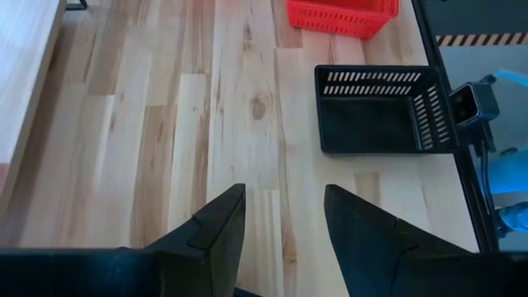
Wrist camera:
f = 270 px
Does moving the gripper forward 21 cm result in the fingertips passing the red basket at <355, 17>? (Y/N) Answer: N
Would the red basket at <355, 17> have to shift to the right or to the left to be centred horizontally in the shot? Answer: left
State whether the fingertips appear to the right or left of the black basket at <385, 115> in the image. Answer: left
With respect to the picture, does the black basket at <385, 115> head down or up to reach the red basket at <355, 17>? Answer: up
